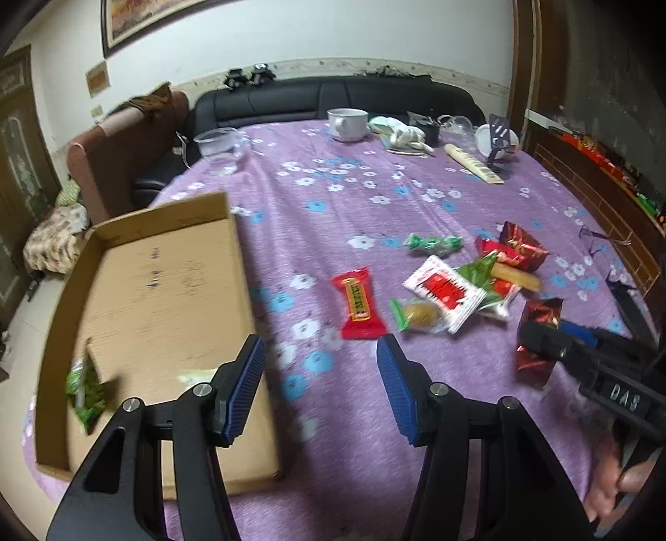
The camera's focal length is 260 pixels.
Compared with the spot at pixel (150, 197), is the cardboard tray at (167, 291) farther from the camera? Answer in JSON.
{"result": false}
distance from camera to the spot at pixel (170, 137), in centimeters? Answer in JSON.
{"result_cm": 122.7}
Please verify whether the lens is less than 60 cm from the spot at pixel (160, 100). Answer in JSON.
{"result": false}
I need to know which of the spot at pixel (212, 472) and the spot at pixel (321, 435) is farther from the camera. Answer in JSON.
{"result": "spot at pixel (321, 435)"}
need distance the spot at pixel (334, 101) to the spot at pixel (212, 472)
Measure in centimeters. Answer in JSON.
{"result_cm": 155.7}
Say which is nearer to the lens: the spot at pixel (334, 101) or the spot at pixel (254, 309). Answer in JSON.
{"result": "spot at pixel (254, 309)"}
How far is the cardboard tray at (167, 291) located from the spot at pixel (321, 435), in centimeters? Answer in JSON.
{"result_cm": 19.0}
